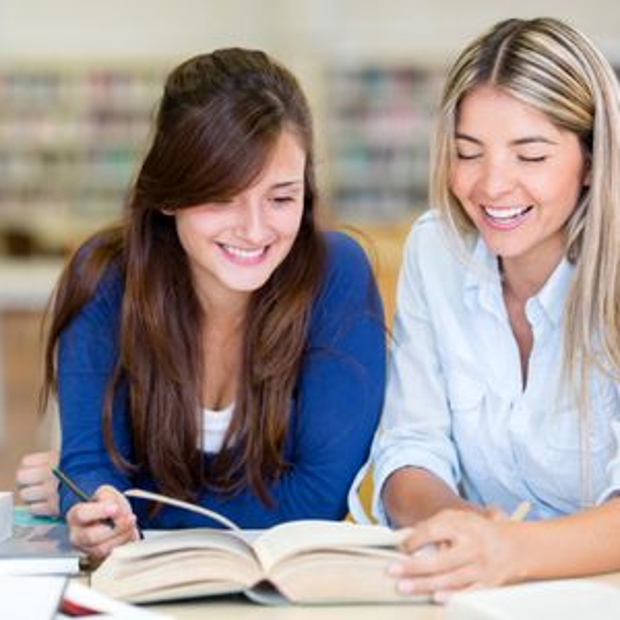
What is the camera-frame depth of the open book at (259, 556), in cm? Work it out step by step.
Edges: (102, 594), (429, 598)
Physical span across the line of sight ≈ 34.9 cm
Span in pixels = √((429 − 102)² + (598 − 594)²) = 327 px
Focal length ≈ 3260 px
Distance from the camera = focal length × physical span / span in pixels = 3260 × 34.9 / 327 = 347.9 cm
